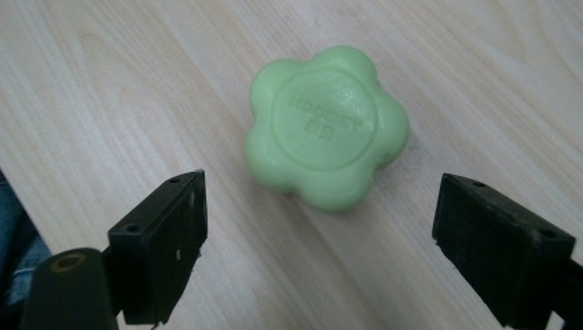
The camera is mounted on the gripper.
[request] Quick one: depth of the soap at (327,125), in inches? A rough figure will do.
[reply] 4in
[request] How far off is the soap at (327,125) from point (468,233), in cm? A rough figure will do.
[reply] 6cm
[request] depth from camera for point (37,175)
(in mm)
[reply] 146mm
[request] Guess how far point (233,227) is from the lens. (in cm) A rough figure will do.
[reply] 14cm
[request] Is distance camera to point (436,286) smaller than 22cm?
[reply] yes
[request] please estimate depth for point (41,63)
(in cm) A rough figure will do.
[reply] 15cm
